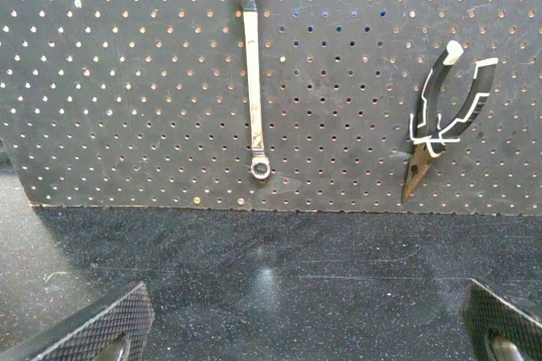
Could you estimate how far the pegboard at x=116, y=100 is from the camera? Estimated at 33.3 cm.
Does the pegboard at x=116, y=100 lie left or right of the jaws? I'd say left.
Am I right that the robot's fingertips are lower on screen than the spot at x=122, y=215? Yes.
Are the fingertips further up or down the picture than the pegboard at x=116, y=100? In the picture, the fingertips appear further down.
